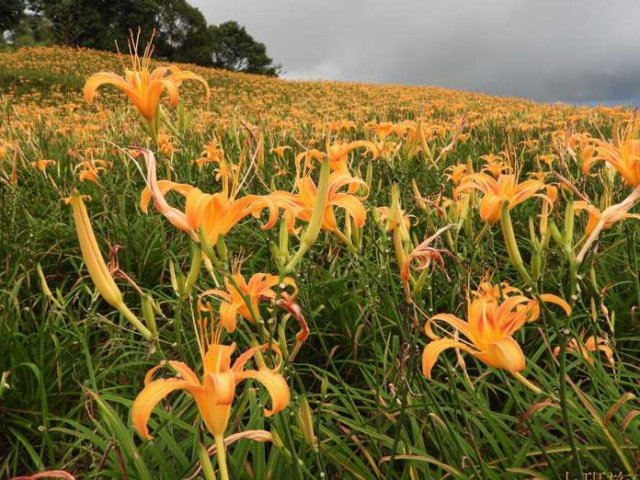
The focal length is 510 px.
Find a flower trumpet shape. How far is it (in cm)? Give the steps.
Pixel: (210, 384)
Edges: (134, 403), (278, 370)
Apparent size = √((278 − 134)² + (403 − 370)²) = 148 px
True size ≈ 9.2 cm
Depth = focal length × true size / apparent size = 510 × 9.2 / 148 = 31.7 cm
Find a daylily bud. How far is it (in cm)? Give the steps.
Pixel: (99, 264)
Edges: (72, 192), (145, 337)
Apparent size = √((145 − 72)² + (337 − 192)²) = 162 px
True size ≈ 10.9 cm
Depth = focal length × true size / apparent size = 510 × 10.9 / 162 = 34.3 cm
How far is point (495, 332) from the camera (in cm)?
39.0
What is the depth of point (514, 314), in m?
0.389
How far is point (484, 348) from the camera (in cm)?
39.4
